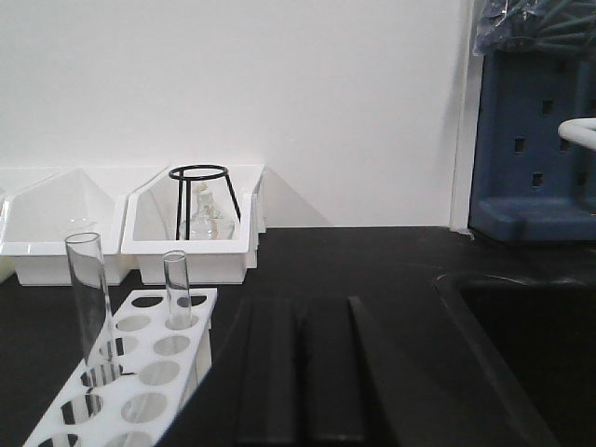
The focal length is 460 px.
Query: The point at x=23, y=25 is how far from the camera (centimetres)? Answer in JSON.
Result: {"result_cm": 70.6}
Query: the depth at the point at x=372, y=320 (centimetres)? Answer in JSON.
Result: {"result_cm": 10.2}
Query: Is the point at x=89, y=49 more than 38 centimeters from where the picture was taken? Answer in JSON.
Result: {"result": true}
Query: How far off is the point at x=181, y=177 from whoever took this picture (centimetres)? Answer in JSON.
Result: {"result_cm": 61.0}
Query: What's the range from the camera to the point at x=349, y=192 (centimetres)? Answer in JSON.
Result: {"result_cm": 77.7}
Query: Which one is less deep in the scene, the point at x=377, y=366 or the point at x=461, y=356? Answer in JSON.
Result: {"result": "point at x=377, y=366"}
